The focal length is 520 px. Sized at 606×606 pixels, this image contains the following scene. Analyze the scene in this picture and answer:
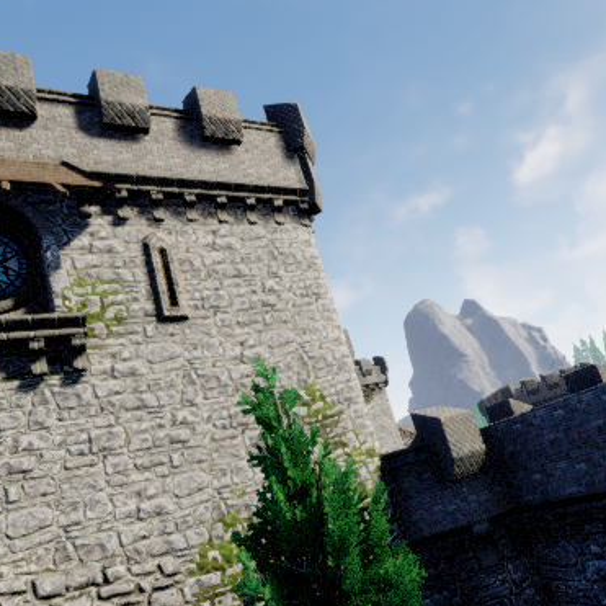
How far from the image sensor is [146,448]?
1267 centimetres

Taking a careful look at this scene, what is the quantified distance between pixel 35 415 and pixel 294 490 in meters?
8.67

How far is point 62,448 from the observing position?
1189 centimetres

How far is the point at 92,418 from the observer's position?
12460 millimetres

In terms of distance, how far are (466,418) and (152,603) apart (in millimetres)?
9713

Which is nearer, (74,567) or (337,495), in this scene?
(337,495)

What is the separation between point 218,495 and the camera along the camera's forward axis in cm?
1286

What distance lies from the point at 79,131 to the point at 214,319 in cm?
652

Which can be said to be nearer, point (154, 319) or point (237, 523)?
point (237, 523)

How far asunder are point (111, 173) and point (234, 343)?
19.3 ft

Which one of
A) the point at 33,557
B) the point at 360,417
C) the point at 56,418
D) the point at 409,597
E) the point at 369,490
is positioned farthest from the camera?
the point at 360,417

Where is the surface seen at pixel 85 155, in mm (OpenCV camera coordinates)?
(-6027, -4005, 15298)

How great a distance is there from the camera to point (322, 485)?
5.54m

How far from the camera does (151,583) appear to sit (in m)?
11.2

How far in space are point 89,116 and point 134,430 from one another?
9.28 metres

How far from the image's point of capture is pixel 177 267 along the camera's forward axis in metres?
15.3

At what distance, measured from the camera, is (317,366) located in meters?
15.9

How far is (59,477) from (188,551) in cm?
338

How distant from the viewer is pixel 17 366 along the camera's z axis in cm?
1231

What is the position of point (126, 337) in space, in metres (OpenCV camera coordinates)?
(-4.57, 0.96, 13.77)

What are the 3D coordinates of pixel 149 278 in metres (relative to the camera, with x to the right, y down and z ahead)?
(-4.24, -0.60, 14.83)

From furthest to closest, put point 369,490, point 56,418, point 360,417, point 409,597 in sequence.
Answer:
point 360,417
point 369,490
point 56,418
point 409,597
